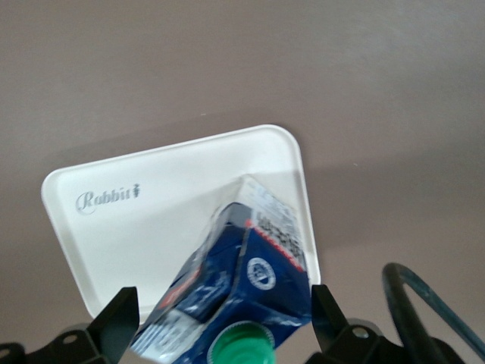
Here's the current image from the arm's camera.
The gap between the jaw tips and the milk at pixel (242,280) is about 24 mm.
